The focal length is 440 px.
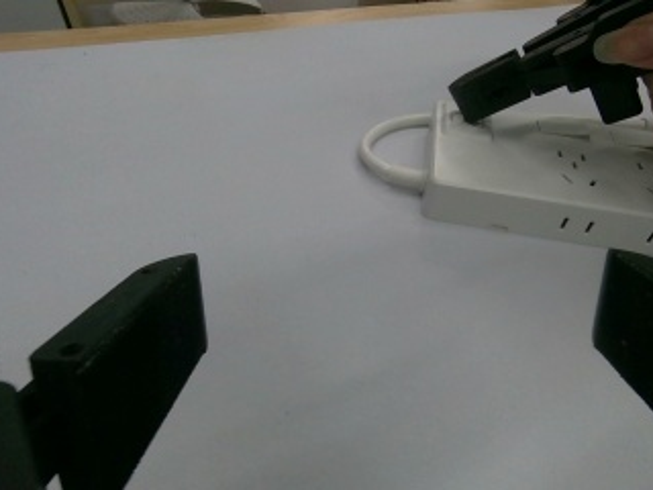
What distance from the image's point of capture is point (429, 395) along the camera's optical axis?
0.165 m

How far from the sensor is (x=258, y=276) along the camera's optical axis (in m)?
0.202

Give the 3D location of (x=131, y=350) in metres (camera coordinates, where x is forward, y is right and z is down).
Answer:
(0.074, -0.032, 0.017)

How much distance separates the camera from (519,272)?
209 mm

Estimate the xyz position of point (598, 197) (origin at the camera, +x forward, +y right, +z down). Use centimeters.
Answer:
(21.3, 13.6, -2.4)

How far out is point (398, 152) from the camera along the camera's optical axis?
0.274 meters

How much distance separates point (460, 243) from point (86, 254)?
0.582ft

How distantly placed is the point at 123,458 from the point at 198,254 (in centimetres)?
14.4

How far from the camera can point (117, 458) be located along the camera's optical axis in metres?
0.071

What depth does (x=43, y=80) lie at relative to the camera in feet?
1.039

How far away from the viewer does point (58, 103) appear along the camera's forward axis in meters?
0.297

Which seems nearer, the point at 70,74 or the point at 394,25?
the point at 70,74

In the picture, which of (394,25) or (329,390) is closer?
(329,390)

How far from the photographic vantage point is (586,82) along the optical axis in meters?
0.197

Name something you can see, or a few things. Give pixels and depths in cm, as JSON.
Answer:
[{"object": "white power strip", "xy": [613, 192], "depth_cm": 21.6}]

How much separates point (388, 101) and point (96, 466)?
0.299m

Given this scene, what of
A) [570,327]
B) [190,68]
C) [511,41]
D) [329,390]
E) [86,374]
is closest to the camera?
[86,374]

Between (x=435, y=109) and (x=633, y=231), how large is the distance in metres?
0.127
